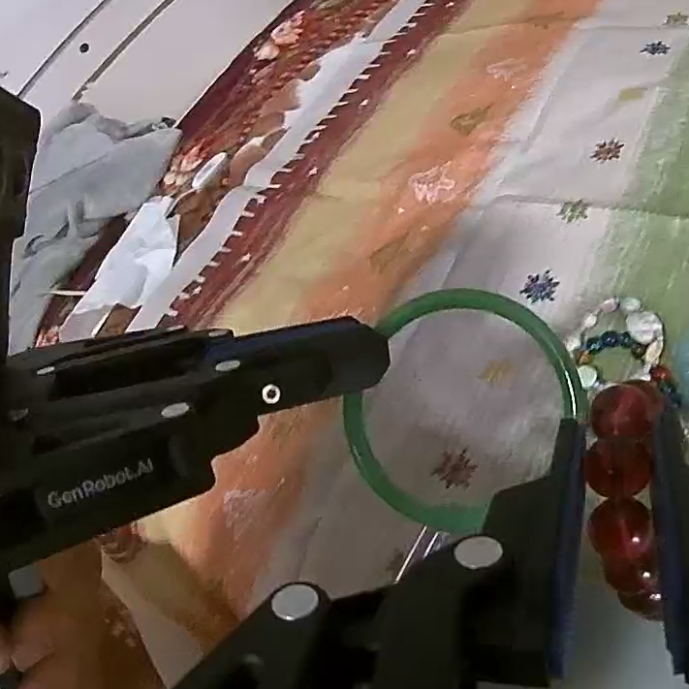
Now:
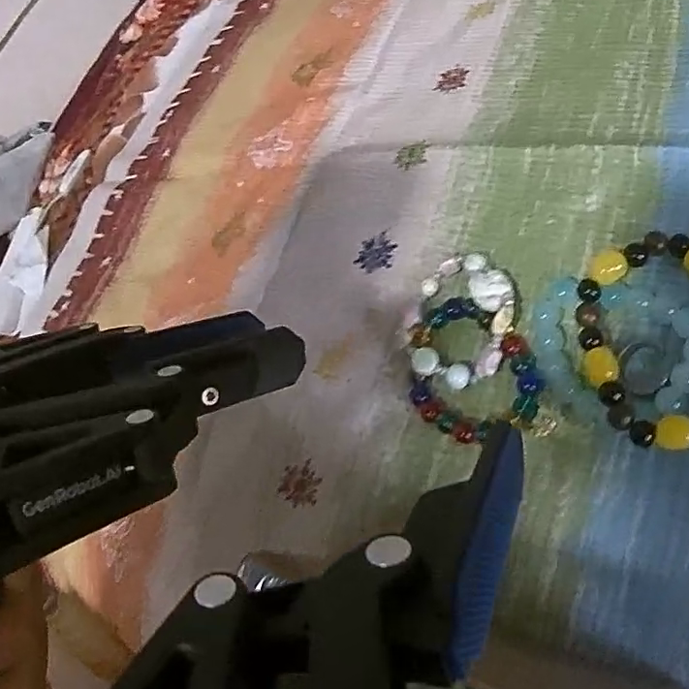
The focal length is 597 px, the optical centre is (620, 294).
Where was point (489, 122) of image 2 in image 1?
[642, 192]
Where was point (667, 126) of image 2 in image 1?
out of view
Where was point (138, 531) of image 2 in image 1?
[268, 498]
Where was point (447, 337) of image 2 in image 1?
[602, 361]
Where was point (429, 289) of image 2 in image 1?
[589, 321]
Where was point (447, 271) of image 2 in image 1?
[606, 309]
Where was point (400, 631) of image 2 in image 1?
on the gripper
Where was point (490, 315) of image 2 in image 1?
[643, 346]
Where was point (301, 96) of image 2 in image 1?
[463, 143]
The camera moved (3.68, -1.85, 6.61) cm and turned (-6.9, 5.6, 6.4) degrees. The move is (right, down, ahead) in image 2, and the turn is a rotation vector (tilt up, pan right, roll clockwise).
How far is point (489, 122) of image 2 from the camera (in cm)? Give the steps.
Match in image 1: (642, 192)
Lens distortion: too large to triangulate
Depth by eye ≈ 30.0 cm
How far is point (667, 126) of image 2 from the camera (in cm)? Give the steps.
Match in image 1: out of view, so can't triangulate
Depth by eye ≈ 27.1 cm
